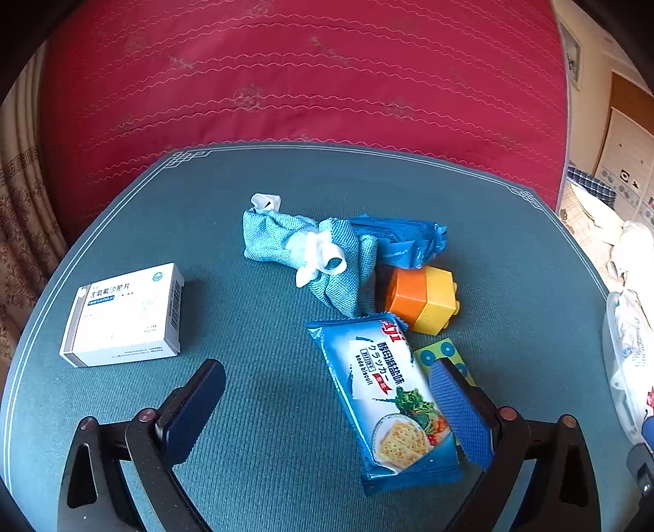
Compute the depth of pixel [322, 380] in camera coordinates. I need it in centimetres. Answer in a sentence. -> The camera is 13.4 centimetres from pixel [322, 380].
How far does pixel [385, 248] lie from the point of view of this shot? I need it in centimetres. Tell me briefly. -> About 13.6 centimetres from the camera.
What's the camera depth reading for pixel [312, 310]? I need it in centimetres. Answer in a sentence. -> I'd say 16.4 centimetres.
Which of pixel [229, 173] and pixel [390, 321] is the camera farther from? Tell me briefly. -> Pixel [229, 173], I'd say.
